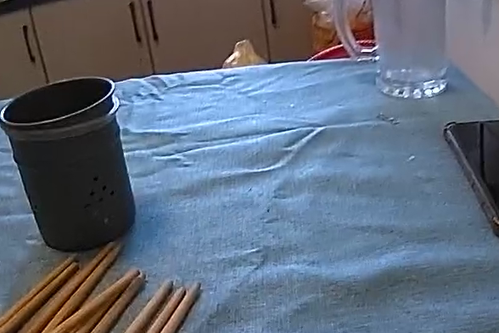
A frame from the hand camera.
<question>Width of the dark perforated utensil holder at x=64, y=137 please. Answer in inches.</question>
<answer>approximately 2.8 inches</answer>
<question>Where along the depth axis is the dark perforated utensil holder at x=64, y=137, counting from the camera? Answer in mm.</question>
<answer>approximately 308 millimeters</answer>
